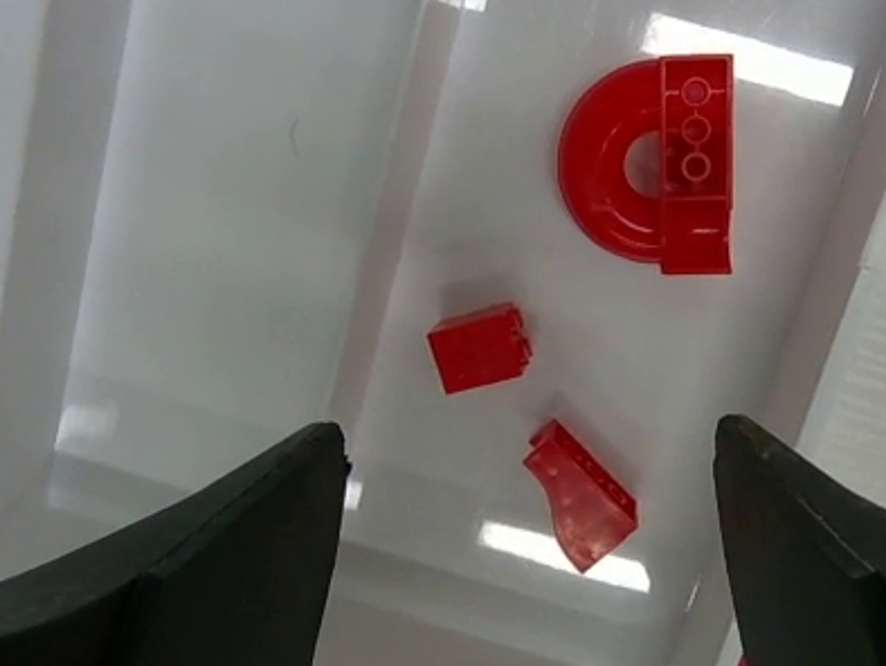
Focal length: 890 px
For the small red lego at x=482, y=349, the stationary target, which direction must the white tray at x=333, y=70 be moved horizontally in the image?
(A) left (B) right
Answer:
(B)
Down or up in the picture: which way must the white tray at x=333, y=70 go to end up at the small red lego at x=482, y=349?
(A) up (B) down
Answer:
(B)
